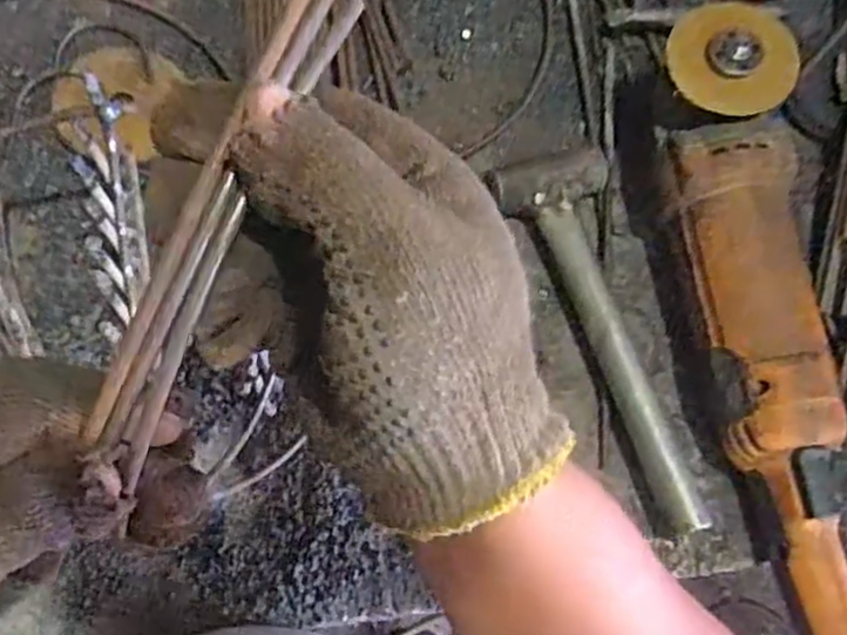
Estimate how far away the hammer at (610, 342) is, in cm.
47.2
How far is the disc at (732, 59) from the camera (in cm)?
43.6
